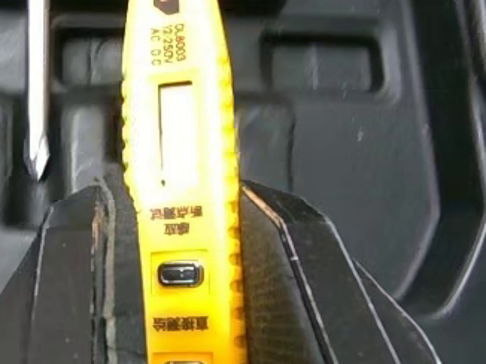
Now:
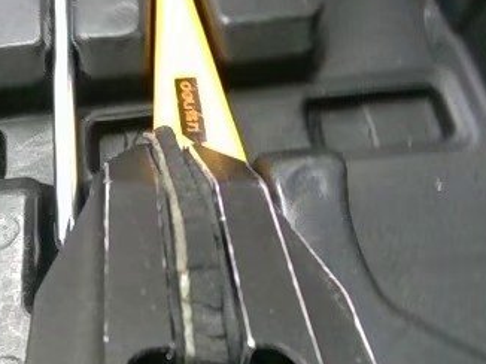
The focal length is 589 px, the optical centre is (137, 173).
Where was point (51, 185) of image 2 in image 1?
[22, 95]
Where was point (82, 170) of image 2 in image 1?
[52, 88]
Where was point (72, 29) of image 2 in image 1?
out of view
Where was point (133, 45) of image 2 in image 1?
out of view
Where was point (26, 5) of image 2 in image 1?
out of view
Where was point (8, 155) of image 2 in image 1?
out of view
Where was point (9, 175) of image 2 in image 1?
out of view
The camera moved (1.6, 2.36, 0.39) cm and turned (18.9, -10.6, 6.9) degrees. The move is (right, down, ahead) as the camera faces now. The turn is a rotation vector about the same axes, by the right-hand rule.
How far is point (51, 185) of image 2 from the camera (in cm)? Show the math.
Match in image 1: (22, 95)
Lens distortion: small
Without the rotation = (22, 95) rotated by (-18.9, 10.6, -6.9) degrees = (136, 299)
Disparity in y = 299 - 185 = 114 px
Pixels from centre = 299 - 173 = 126 px
Depth = (focal length * move down - pixels from centre * move ahead) / disparity = (589 * 2.36 - 126 * 0.39) / 114 = (1390.04 - 49.14) / 114 = 1340.9 / 114 = 11.8 cm
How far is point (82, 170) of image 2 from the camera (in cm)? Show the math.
Match in image 1: (52, 88)
Lens distortion: small
Without the rotation = (52, 88) rotated by (-18.9, 10.6, -6.9) degrees = (164, 288)
Disparity in y = 288 - 170 = 118 px
Pixels from centre = 288 - 173 = 115 px
Depth = (focal length * move down - pixels from centre * move ahead) / disparity = (589 * 2.36 - 115 * 0.39) / 118 = (1390.04 - 44.85) / 118 = 1345.19 / 118 = 11.4 cm
